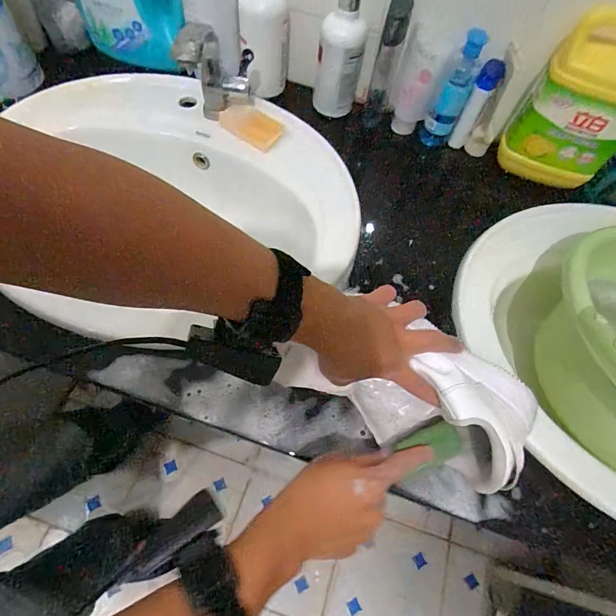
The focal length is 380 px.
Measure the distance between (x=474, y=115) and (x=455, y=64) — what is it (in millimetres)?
90

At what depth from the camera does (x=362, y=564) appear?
106.3cm

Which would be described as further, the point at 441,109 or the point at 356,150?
the point at 356,150

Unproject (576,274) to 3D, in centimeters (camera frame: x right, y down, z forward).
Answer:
(29.9, -3.7, 42.4)

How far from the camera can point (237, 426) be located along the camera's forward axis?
42.1 cm

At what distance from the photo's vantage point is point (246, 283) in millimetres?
253

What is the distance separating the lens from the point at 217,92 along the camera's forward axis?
1.880 ft

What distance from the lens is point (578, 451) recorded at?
423 mm

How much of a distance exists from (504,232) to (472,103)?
200 millimetres

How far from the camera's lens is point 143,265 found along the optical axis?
225 millimetres

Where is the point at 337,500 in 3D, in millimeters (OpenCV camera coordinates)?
(25, 165, 326)

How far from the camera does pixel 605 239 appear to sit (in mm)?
480

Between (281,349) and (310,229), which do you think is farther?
(310,229)

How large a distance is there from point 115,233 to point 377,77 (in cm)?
53.8

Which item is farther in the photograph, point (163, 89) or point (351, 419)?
point (163, 89)

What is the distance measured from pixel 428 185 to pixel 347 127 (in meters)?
0.18

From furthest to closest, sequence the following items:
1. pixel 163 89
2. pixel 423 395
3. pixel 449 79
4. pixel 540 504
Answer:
pixel 163 89
pixel 449 79
pixel 540 504
pixel 423 395

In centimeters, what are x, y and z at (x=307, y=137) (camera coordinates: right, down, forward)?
(0.0, -25.9, 58.0)

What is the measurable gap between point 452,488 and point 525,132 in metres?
0.48

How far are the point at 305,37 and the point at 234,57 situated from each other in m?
0.11

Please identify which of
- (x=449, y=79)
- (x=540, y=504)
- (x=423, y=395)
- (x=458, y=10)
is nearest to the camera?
(x=423, y=395)

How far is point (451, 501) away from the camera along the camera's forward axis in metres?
0.40

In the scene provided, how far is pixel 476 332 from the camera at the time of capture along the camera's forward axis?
1.700 ft
